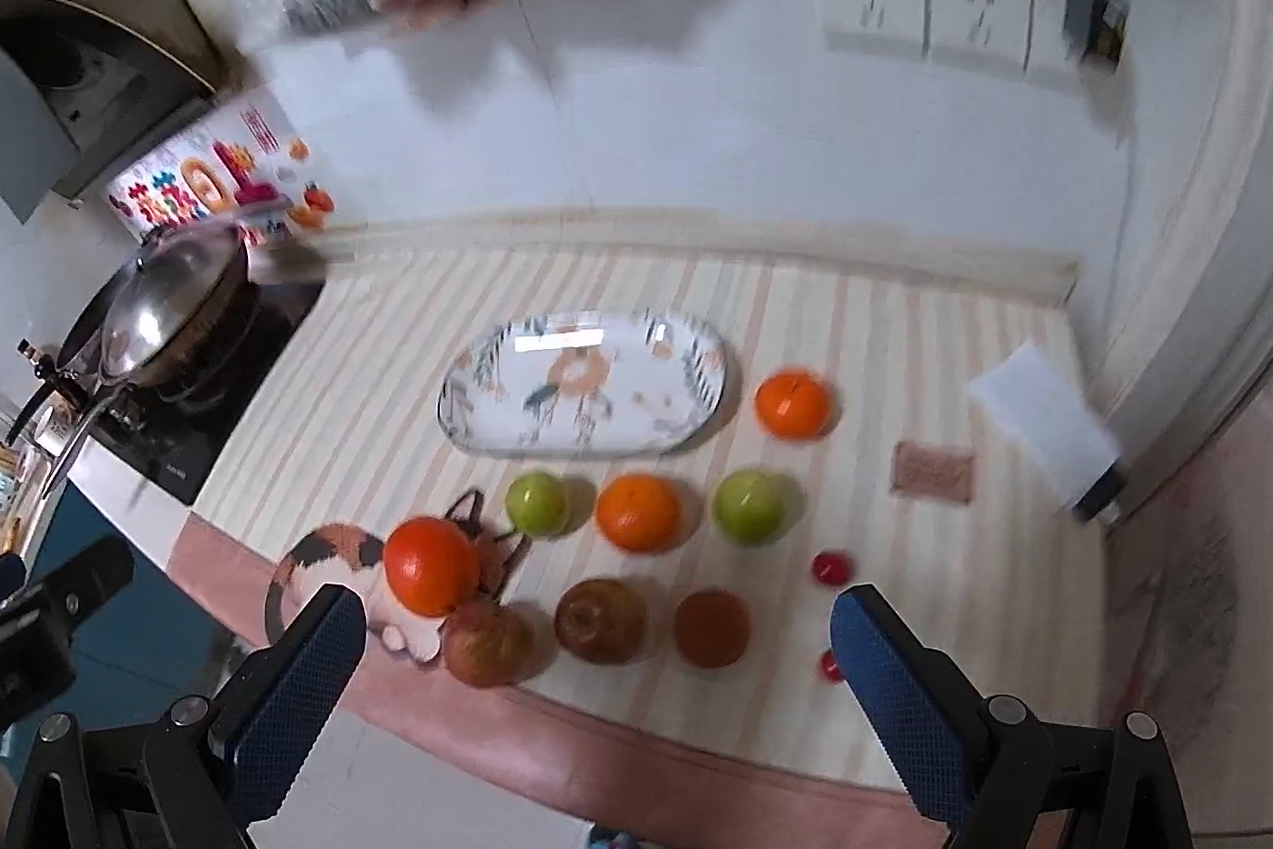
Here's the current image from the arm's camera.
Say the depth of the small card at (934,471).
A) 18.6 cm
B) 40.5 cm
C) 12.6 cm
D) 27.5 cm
B)
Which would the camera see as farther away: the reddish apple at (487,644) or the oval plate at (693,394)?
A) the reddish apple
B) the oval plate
B)
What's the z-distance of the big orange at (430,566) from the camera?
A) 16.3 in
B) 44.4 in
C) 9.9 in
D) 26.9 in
A)
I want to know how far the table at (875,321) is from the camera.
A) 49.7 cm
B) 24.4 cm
A)
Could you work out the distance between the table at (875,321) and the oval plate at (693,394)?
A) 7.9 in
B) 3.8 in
A)
